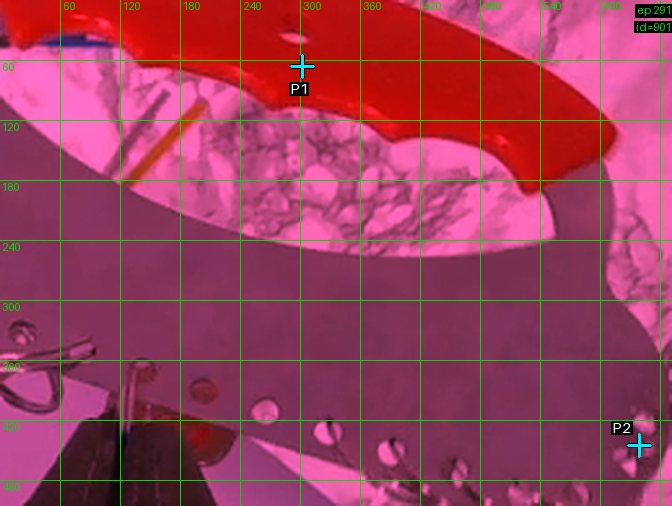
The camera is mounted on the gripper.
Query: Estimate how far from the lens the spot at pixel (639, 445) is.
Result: 161 millimeters
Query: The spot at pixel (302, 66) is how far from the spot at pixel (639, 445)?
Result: 82 millimeters
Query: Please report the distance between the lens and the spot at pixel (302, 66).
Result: 180 millimeters
